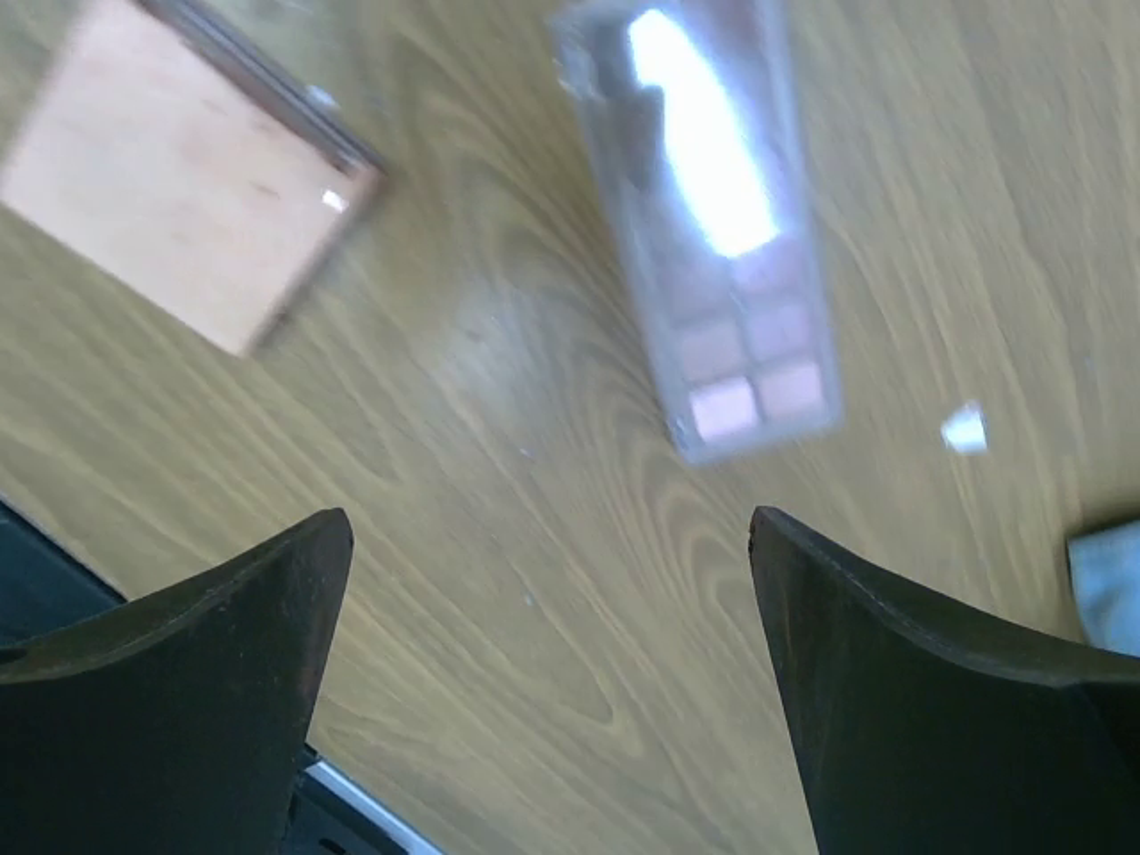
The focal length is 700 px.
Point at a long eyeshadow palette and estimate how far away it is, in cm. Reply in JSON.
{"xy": [679, 84], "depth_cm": 16.8}
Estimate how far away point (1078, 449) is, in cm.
24.0
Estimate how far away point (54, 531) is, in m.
0.23
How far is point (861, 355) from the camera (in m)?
0.21
